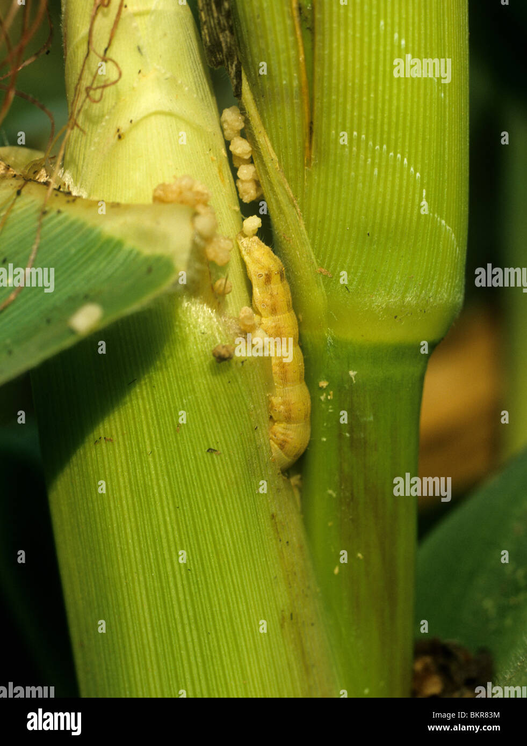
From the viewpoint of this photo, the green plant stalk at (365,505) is 8.2 centimeters away.
